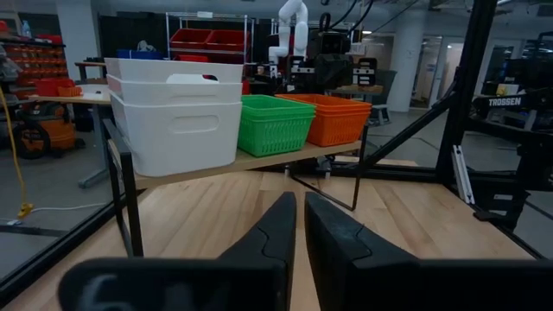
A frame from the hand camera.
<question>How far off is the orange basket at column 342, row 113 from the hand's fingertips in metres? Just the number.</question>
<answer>0.377</answer>
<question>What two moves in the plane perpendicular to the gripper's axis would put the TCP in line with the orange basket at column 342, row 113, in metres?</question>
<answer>0.094 to the right; 0.033 down</answer>
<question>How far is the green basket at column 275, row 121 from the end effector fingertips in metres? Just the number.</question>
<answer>0.297</answer>
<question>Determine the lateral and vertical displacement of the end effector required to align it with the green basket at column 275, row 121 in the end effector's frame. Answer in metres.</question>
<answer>0.016 to the left; 0.032 down</answer>
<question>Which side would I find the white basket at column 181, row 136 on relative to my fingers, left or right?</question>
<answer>left</answer>
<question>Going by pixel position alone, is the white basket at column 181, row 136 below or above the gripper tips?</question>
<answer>above</answer>
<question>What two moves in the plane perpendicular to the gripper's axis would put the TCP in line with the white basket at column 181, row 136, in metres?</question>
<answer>0.125 to the left; 0.034 down</answer>
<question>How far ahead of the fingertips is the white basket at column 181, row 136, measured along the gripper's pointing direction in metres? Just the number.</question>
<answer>0.222</answer>
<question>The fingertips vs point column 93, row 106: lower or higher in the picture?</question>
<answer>lower</answer>
